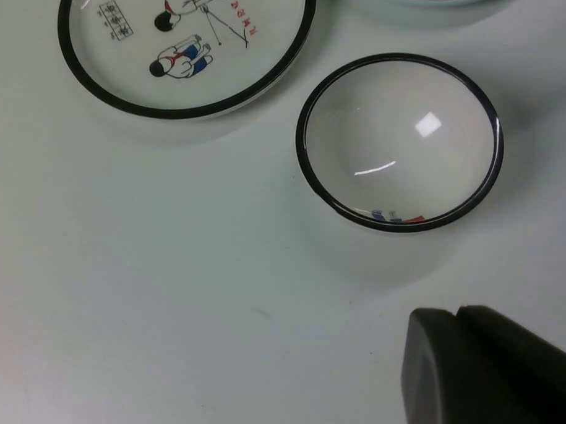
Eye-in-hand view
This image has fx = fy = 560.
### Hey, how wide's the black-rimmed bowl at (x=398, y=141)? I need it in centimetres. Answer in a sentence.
The width of the black-rimmed bowl at (x=398, y=141) is 11.6 cm.

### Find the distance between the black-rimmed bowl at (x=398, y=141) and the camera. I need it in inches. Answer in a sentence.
Relative to the camera, the black-rimmed bowl at (x=398, y=141) sits at a depth of 14.3 in.

